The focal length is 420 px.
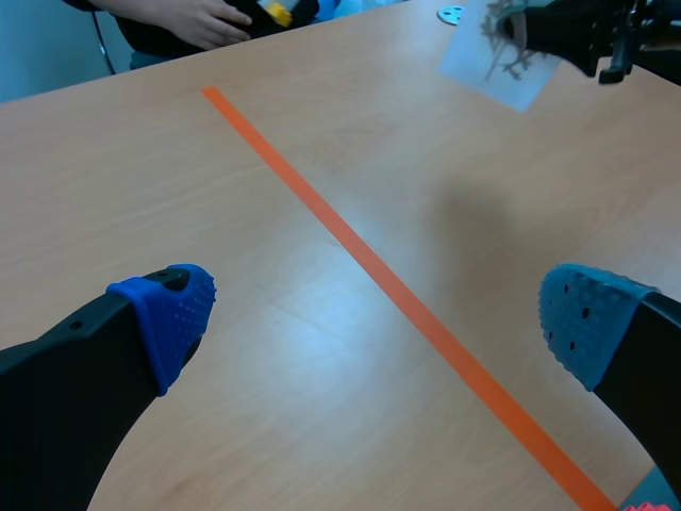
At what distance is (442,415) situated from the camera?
296 mm

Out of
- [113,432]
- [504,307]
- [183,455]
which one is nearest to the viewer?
[113,432]

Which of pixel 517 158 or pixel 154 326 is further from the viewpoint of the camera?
pixel 517 158

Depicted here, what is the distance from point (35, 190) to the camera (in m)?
0.408

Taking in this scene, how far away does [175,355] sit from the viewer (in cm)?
9.8

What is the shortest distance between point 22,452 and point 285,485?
0.763ft

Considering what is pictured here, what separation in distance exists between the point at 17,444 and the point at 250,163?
411 mm

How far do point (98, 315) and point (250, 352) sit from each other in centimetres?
24.7

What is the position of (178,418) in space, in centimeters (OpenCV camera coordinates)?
(-11.4, 10.6, 28.6)

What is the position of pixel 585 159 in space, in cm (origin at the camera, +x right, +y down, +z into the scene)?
(28.2, -12.3, 48.4)

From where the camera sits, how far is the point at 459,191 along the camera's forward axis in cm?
43.8

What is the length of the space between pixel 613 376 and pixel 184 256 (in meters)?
0.346

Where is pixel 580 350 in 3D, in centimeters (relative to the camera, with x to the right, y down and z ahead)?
(5.3, 1.9, 9.3)

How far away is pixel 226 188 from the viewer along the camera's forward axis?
0.421 metres

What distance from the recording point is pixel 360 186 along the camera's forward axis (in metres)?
0.434

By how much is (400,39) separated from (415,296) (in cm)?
46.5

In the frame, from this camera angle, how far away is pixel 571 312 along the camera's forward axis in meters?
0.094

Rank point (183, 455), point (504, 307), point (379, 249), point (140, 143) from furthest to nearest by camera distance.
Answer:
point (140, 143) > point (379, 249) > point (504, 307) > point (183, 455)

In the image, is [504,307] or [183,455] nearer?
[183,455]

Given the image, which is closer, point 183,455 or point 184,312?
point 184,312

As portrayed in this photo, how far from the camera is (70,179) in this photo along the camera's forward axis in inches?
16.51

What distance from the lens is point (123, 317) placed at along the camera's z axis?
82 millimetres

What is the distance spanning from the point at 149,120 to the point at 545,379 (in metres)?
0.485
